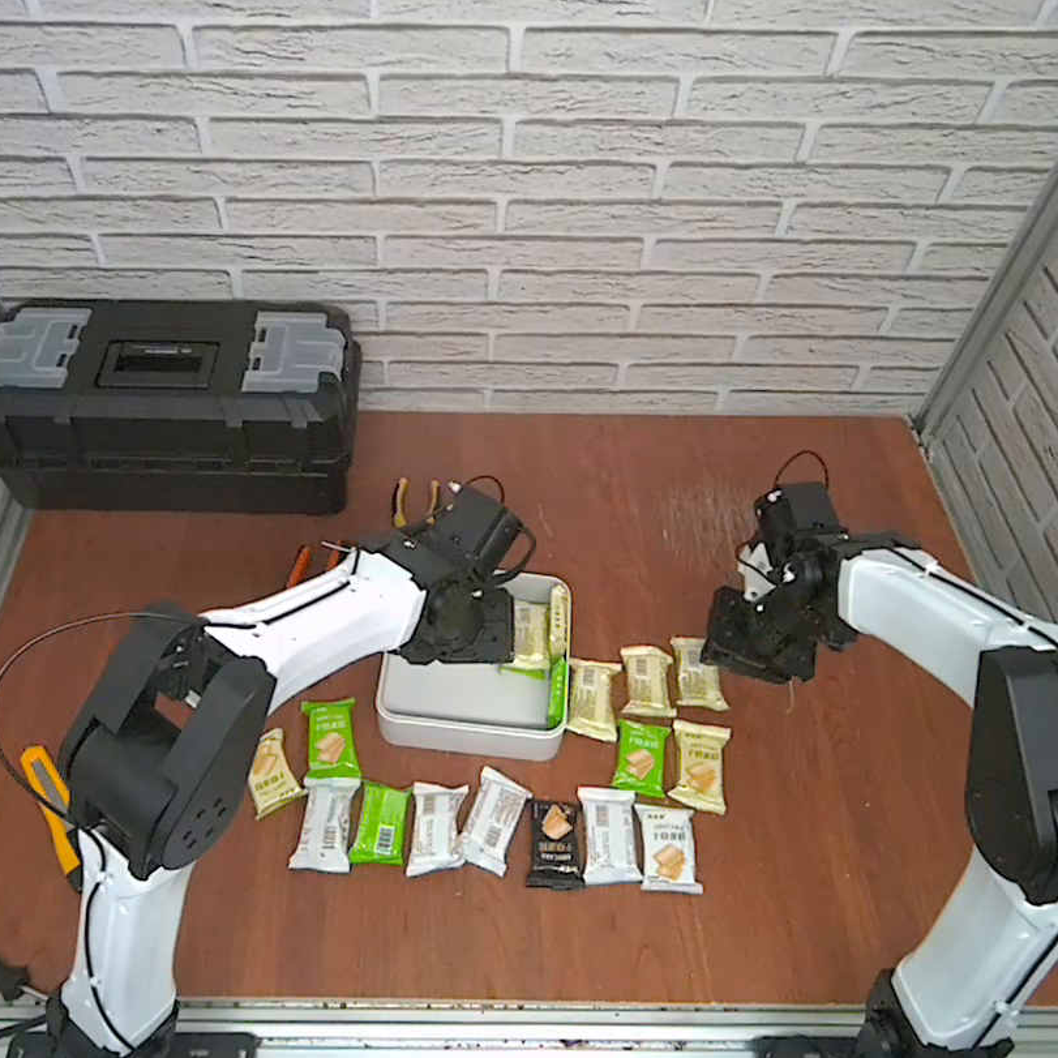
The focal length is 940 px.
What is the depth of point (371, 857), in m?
0.867
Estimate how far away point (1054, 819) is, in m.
0.494
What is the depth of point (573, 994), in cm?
80.4
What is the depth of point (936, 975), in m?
0.629
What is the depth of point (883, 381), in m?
1.232
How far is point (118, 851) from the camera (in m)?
0.547
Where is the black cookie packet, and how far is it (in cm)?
(555, 825), 87.6 cm
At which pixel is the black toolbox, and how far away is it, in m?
(193, 407), 0.997 m
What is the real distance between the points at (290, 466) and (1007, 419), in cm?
84.3
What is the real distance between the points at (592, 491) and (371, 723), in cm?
41.4
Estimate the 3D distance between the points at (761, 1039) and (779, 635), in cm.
33.1
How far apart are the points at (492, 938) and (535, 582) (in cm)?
35.4
